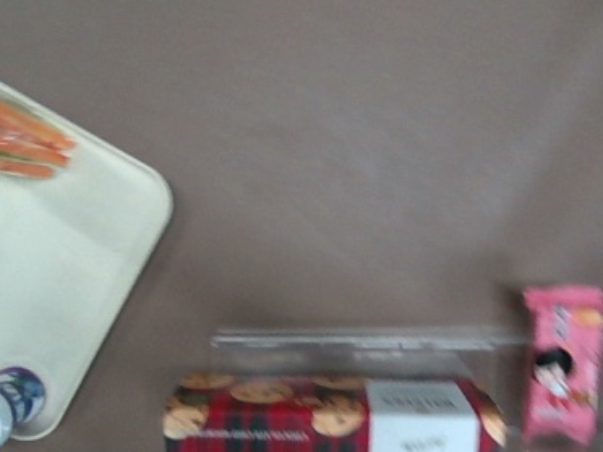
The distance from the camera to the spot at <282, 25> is 537 millimetres.
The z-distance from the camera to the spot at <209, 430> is 428 millimetres.
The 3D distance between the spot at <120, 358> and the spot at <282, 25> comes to 320 millimetres.
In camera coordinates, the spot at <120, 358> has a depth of 543 millimetres.
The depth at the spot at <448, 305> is 536 millimetres.
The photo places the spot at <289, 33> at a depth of 537 millimetres.
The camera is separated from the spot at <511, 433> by 523 millimetres.
